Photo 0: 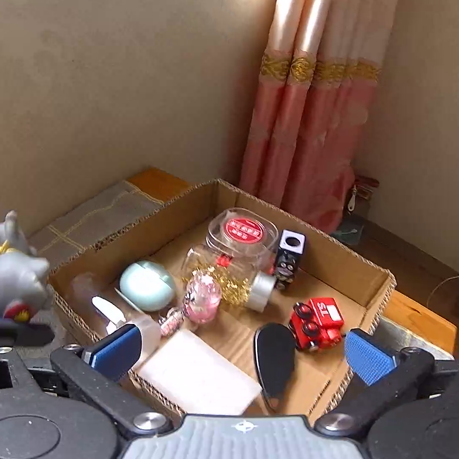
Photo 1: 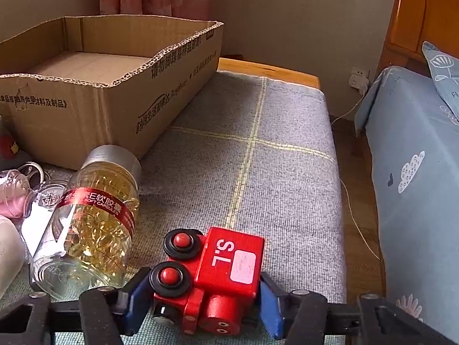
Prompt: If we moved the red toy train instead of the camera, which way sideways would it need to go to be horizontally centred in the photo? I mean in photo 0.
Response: left

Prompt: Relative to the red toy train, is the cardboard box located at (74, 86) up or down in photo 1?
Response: up

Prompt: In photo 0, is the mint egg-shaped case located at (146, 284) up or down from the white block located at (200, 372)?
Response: up

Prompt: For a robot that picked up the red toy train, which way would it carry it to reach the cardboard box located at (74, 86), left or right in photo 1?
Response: left

